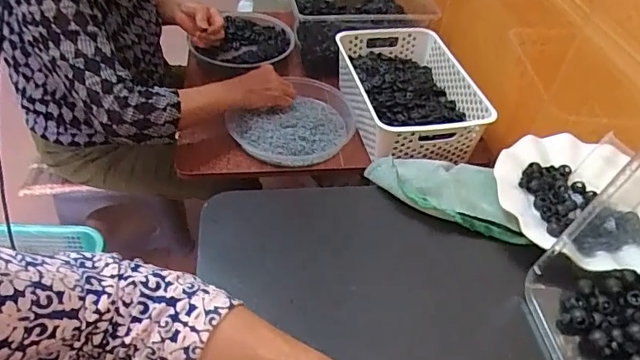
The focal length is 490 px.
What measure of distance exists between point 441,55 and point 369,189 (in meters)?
0.57

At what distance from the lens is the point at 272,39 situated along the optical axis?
3.837 feet

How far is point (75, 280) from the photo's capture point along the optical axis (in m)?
0.33

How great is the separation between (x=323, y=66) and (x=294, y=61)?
0.313 feet

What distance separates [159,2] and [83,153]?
0.39 meters

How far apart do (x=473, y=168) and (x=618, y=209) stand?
0.15m

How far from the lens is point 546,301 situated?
0.42 metres

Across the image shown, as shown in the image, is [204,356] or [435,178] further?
[435,178]

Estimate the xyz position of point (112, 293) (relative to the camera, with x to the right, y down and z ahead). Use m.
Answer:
(-0.148, 0.081, 0.346)

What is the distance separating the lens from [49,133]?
39.63 inches

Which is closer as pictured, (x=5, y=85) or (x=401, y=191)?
(x=401, y=191)

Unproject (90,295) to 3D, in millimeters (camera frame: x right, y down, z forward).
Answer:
(-159, 80, 336)

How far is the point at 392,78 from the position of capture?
946 mm

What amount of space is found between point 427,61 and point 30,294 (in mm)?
911

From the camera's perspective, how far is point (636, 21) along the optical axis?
0.59 meters

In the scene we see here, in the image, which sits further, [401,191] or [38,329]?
[401,191]

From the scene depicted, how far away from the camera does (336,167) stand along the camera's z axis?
895 mm

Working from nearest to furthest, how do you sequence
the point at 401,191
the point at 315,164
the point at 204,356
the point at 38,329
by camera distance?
1. the point at 38,329
2. the point at 204,356
3. the point at 401,191
4. the point at 315,164

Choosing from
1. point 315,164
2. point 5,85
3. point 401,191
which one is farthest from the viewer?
point 5,85

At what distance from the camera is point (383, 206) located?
51.8 cm

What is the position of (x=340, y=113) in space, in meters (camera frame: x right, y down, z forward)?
(0.042, -0.138, 1.011)

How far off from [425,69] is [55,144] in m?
0.80

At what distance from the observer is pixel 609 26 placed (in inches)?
24.46
